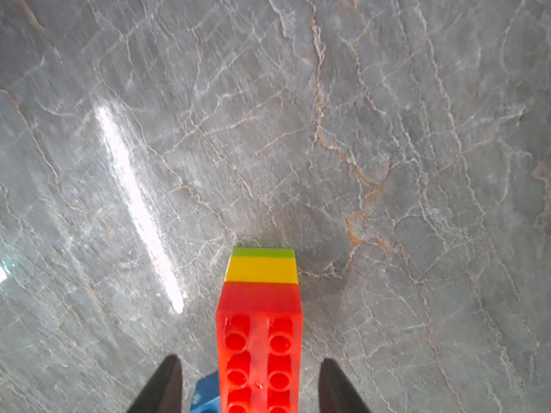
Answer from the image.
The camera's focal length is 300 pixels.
Input: Based on the wrist camera, what up or down move of the end effector aligns it with the red plastic lego brick at (258, 316) (inches)?
Output: up 0.2
Input: What is the distance that the fingertips are from the lime-green brick at (249, 252) (inches)? Number only.
Output: 2.4
Input: The red plastic lego brick at (258, 316): still ahead of the fingertips after they advance 0.3 in in the direction they face? Write 1 for yes and 0 for no.
Output: 1
